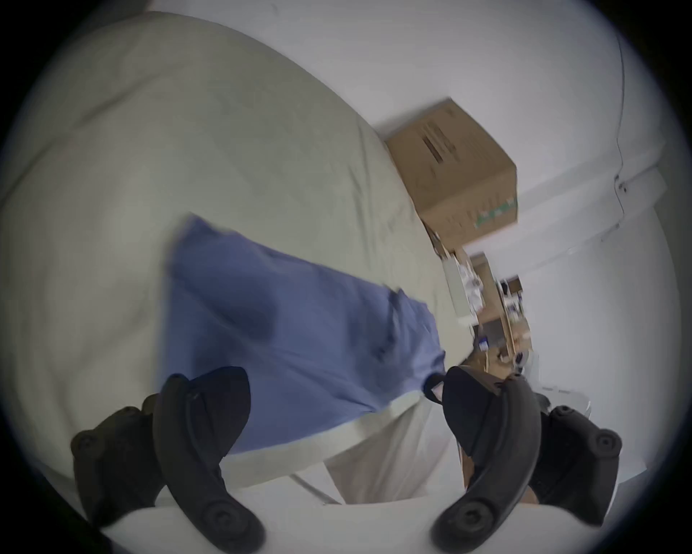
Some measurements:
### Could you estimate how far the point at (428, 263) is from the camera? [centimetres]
Approximately 65.4 centimetres.

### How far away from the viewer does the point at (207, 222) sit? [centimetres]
Roughly 15.5 centimetres from the viewpoint.

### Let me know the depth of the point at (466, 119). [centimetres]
I'd estimate 71.8 centimetres.

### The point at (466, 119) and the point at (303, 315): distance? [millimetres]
Just about 1181 millimetres.

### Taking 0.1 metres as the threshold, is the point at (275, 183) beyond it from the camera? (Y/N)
Y

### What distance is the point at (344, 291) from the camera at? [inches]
Roughly 10.3 inches.

